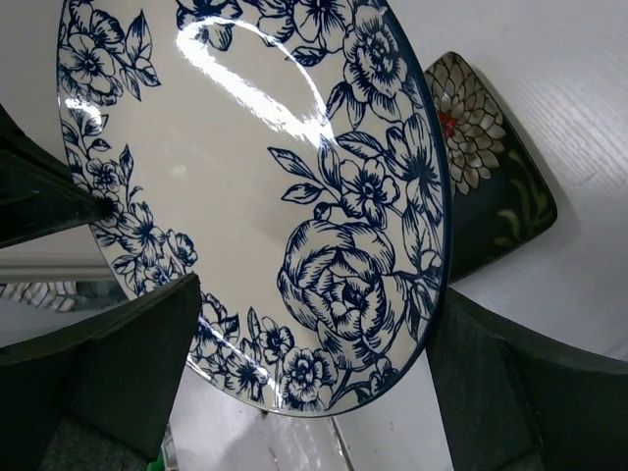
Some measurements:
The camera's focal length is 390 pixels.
[request] How far does the camera sit from the surface at (436, 287)?
1: 20.8 centimetres 2: 11.3 centimetres
[reply] 2
[request] Of the surface at (67, 240) and the surface at (388, 39), which is a longer way from the camera?
1: the surface at (67, 240) 2: the surface at (388, 39)
[reply] 1
[request] What's the camera's distance to the surface at (137, 107)?
1: 29.2 centimetres 2: 18.8 centimetres
[reply] 2
[request] What's the z-distance of the surface at (464, 183) from the camera?
1: 9.3 centimetres 2: 18.0 centimetres 3: 67.9 centimetres 4: 35.0 centimetres
[reply] 4
